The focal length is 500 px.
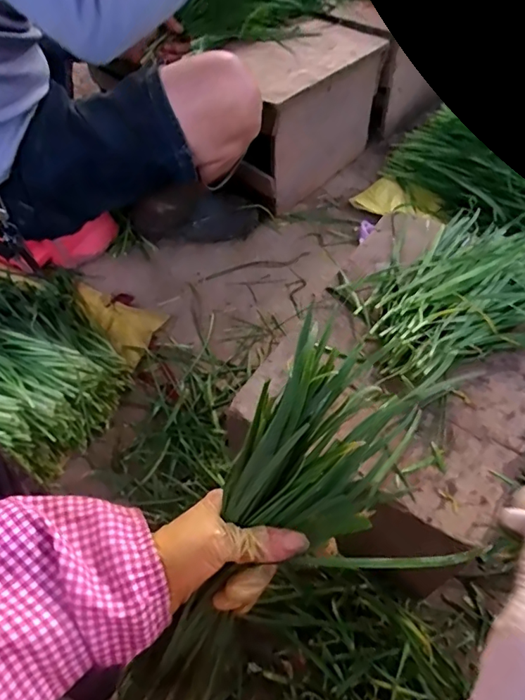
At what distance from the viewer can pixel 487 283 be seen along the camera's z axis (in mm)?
624

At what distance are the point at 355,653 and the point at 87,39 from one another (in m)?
0.75

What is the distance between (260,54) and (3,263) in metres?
0.66

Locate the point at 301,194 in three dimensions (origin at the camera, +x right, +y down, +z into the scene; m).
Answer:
(0.087, -0.347, 1.111)

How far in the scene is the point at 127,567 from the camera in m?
0.31

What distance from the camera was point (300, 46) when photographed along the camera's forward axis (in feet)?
3.37

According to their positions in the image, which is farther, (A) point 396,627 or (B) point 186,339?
(B) point 186,339

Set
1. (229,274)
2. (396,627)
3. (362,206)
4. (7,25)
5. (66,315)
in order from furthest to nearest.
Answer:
(362,206)
(229,274)
(66,315)
(7,25)
(396,627)

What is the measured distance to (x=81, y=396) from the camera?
687 millimetres

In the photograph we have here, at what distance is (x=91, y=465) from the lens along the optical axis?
73.7 cm

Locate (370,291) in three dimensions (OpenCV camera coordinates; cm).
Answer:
(14.0, -7.5, 64.7)

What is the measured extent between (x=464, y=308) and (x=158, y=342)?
0.50 m

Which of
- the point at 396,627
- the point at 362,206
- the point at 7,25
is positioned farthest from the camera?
the point at 362,206

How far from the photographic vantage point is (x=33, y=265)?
88.2cm

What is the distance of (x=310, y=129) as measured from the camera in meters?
1.02

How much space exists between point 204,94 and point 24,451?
1.684ft

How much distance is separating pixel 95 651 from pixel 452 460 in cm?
37.2

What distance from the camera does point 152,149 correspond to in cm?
66.9

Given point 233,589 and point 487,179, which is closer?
point 233,589

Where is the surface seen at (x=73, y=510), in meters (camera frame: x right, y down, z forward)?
(-0.127, 0.107, 0.335)

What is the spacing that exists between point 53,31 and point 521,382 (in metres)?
0.83

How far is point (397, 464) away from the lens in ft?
1.68

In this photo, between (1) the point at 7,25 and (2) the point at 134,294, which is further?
(2) the point at 134,294
